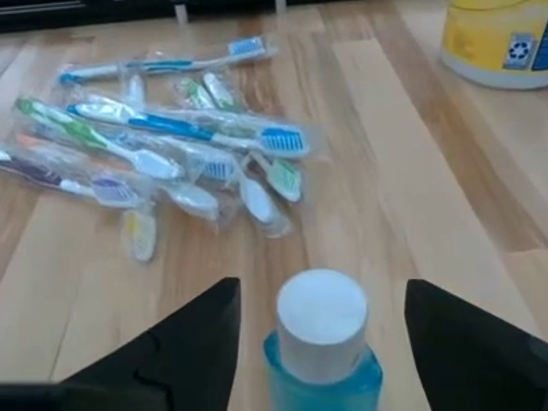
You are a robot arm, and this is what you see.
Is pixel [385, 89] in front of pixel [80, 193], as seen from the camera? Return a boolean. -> false
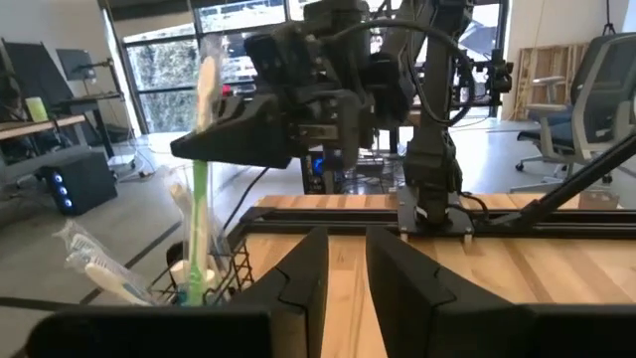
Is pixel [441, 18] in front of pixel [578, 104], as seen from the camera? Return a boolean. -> true
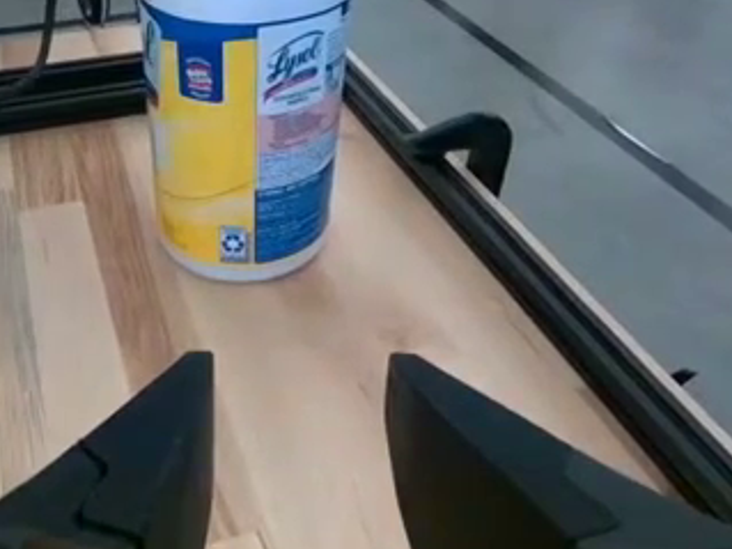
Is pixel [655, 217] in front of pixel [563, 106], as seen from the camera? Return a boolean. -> true
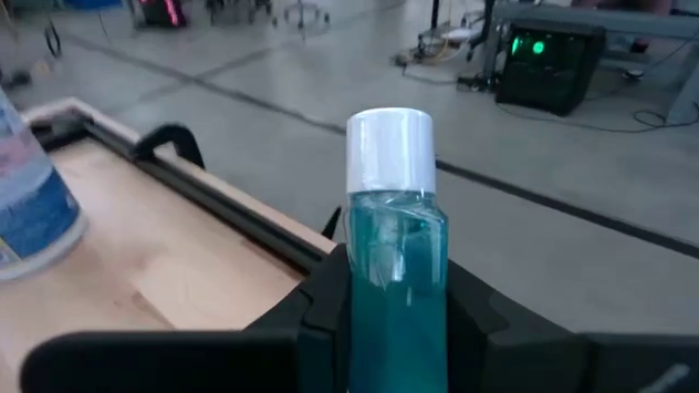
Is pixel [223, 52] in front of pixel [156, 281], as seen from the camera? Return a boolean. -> false
